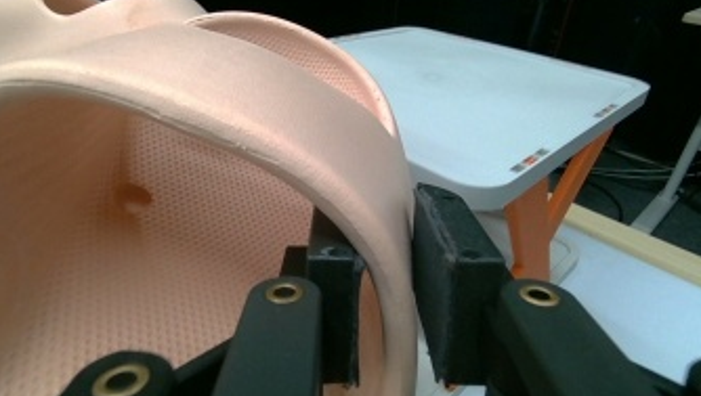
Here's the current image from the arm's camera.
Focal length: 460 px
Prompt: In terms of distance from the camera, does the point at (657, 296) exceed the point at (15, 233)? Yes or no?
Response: yes

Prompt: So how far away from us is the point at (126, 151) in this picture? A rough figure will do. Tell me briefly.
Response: Estimated at 16 cm.

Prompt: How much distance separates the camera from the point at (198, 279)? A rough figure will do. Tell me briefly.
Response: 16 cm, roughly.

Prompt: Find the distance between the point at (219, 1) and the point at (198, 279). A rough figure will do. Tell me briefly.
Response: Just about 126 cm.

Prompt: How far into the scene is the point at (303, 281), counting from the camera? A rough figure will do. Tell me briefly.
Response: It's about 7 cm away.

